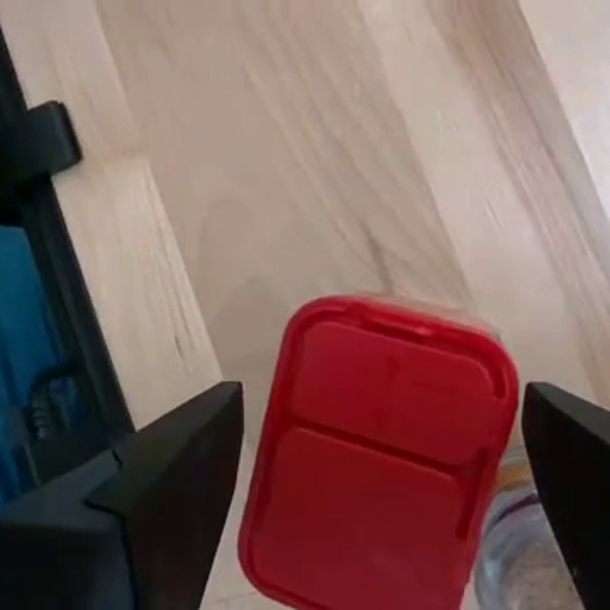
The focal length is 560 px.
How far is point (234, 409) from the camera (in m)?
0.096
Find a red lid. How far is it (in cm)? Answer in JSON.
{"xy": [378, 449], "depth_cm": 10.8}
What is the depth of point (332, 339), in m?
0.110
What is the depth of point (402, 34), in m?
0.185
